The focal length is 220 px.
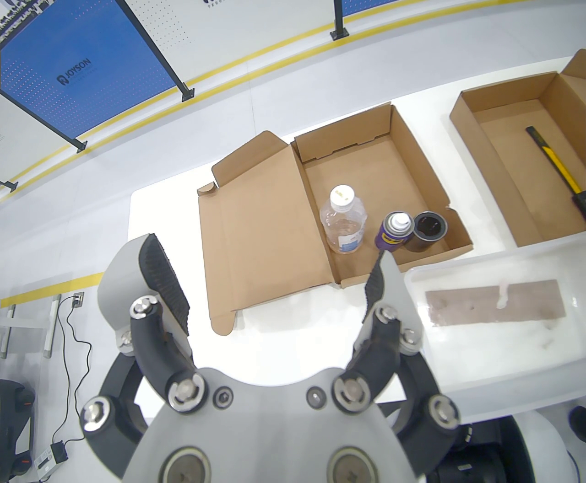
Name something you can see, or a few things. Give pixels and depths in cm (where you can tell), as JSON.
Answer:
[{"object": "black cylinder", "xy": [427, 230], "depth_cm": 34.9}, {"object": "clear bottle", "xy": [343, 219]}, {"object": "brown strip", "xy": [494, 302], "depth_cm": 34.1}, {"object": "clear tray", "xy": [501, 376]}, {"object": "spray can", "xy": [393, 230], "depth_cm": 32.5}]

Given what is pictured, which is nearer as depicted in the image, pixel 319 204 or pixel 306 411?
pixel 306 411

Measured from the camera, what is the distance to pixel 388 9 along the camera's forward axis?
1.704 m

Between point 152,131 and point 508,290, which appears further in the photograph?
point 152,131

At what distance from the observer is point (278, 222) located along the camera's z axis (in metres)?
0.439

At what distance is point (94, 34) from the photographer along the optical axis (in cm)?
148.9

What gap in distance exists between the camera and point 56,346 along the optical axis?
1.561 metres

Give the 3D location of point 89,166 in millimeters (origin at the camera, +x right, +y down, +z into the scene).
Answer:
(-1987, -824, 2210)

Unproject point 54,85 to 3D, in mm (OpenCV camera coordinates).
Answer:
(-2013, -1437, 1750)

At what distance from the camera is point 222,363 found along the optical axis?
0.440m

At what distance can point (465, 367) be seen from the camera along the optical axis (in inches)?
12.93

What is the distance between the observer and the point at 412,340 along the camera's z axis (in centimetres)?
8.2

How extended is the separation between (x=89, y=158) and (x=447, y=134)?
3.099 m

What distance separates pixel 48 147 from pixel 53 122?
585 millimetres

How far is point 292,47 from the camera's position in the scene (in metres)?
1.889

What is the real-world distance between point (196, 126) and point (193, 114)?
165mm

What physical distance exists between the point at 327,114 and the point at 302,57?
0.729 m

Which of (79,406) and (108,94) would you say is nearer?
(79,406)
